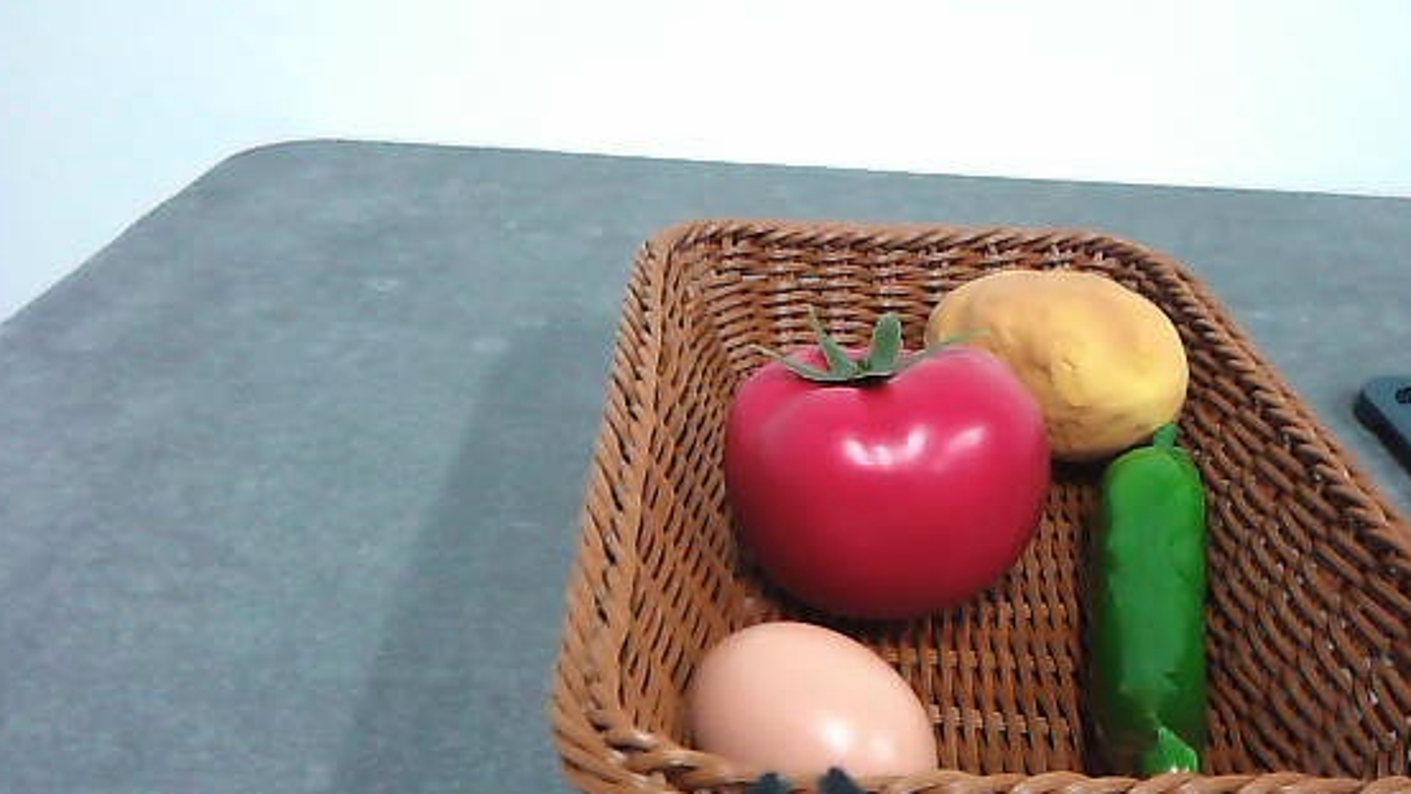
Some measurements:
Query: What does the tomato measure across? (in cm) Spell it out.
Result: Eight centimetres
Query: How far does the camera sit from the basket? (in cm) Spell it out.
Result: Twenty-five centimetres
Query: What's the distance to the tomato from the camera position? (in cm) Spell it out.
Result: Twenty-eight centimetres
